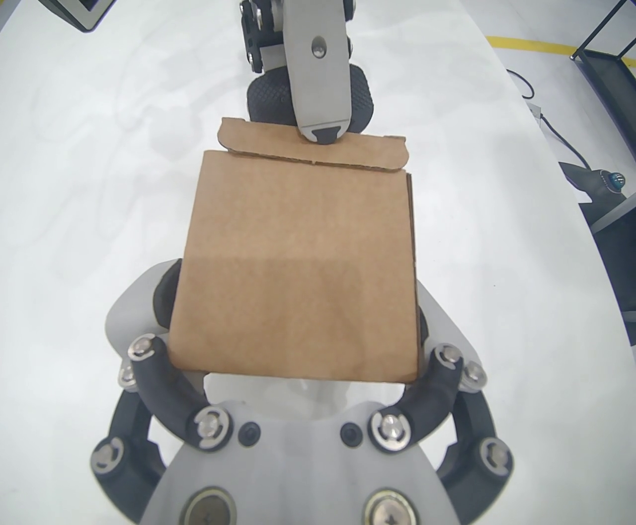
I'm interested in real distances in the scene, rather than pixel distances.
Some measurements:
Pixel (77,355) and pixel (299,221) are 16.4 cm apart.
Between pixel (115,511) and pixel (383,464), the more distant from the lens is pixel (115,511).
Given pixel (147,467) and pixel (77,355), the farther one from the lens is pixel (77,355).
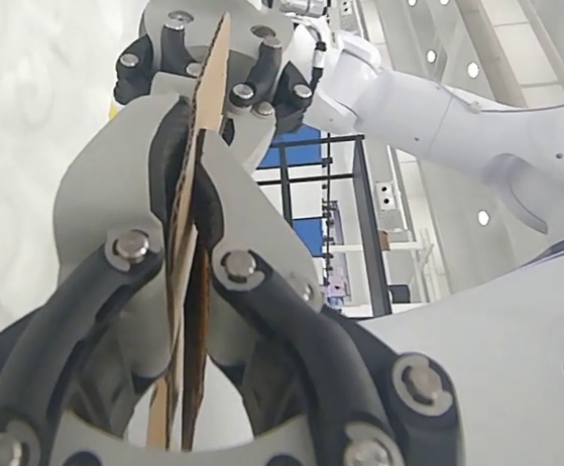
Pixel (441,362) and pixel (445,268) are 519.8 cm apart.
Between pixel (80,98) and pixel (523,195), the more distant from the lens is pixel (523,195).
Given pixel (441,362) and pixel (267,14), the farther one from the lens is pixel (441,362).
